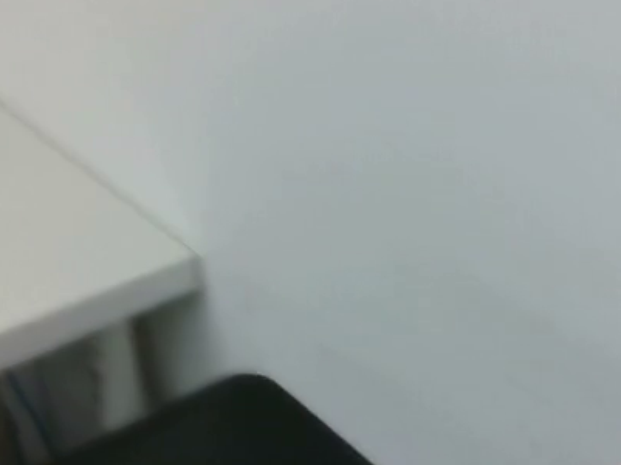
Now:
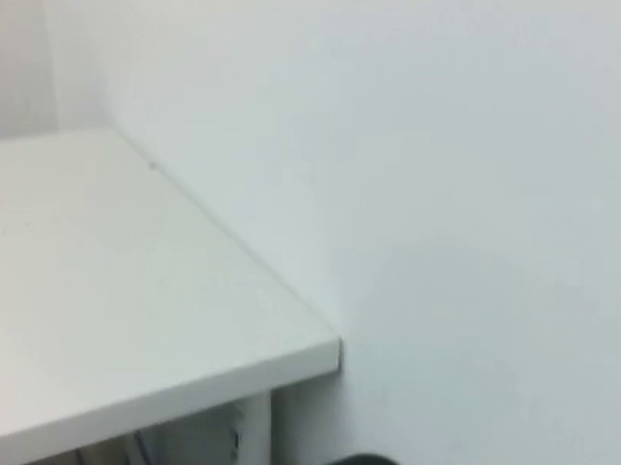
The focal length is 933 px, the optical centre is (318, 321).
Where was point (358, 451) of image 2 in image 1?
[229, 371]
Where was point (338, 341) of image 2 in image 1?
[195, 259]
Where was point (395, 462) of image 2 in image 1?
[270, 378]
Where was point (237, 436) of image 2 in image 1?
[97, 375]
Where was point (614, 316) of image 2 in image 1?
[459, 180]
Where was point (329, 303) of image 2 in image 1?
[174, 212]
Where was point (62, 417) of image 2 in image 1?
out of view
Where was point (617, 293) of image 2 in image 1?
[459, 151]
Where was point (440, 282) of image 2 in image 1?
[279, 170]
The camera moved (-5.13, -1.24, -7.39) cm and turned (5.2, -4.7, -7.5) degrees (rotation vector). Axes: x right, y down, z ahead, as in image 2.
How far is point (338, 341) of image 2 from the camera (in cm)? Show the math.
In image 1: (195, 259)
Lens distortion: small
With the camera's turn undone = (195, 259) rotated by (-5.2, 4.7, 7.5) degrees = (276, 333)
Shift in x = 276 - 338 = -62 px
Pixels from centre = 276 - 318 = -42 px
Depth = (focal length * move right - pixels from centre * move ahead) / shift = (933 * (-5.13) - (-42) * (-7.39)) / (-62) = (-4786.29 - 310.38) / (-62) = -5096.67 / (-62) = 82.2 cm
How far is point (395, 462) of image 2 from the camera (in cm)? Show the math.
In image 1: (270, 378)
Lens distortion: small
With the camera's turn undone = (270, 378) rotated by (-5.2, 4.7, 7.5) degrees = (334, 462)
Shift in x = 334 - 395 = -61 px
Pixels from centre = 334 - 318 = 16 px
Depth = (focal length * move right - pixels from centre * move ahead) / shift = (933 * (-5.13) - 16 * (-7.39)) / (-61) = (-4786.29 - (-118.24)) / (-61) = -4668.05 / (-61) = 76.5 cm
